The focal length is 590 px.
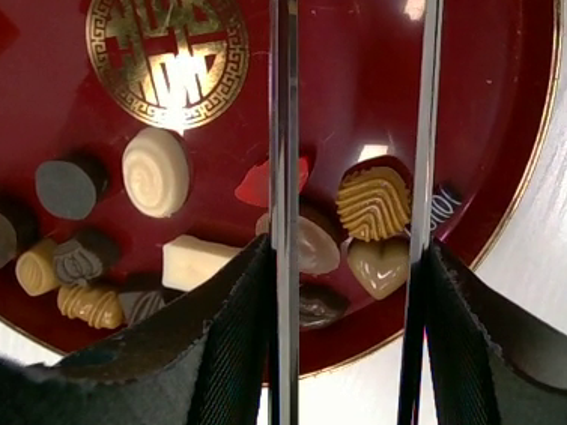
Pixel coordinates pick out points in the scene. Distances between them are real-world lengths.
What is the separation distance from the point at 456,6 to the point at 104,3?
140 millimetres

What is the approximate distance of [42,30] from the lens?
0.838 feet

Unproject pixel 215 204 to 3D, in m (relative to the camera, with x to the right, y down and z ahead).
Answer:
(-0.029, -0.004, 0.262)

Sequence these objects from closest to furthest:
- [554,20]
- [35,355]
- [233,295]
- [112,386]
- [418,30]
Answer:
1. [112,386]
2. [233,295]
3. [554,20]
4. [418,30]
5. [35,355]

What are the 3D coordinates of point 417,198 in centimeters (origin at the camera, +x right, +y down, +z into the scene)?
(5.3, -0.5, 23.0)

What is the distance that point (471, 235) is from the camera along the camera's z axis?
221 mm

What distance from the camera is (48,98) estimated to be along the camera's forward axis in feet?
0.874

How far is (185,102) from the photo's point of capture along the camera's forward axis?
0.817ft

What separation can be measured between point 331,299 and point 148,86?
119 mm

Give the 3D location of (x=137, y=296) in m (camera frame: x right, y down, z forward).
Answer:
(-0.064, 0.037, 0.275)

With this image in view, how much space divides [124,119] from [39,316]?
104 mm

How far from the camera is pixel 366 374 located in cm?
28.0

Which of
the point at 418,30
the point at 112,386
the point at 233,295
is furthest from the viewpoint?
the point at 418,30

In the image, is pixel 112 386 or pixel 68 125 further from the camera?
pixel 68 125

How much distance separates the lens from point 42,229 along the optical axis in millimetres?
291

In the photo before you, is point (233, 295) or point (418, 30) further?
point (418, 30)

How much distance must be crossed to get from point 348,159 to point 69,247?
0.429 feet

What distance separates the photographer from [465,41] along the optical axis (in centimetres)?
20.9

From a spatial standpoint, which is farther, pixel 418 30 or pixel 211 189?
pixel 211 189

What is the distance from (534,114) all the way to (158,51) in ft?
0.490

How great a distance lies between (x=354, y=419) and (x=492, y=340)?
0.226 metres

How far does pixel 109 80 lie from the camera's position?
0.836 feet

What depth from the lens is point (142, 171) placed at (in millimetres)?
252
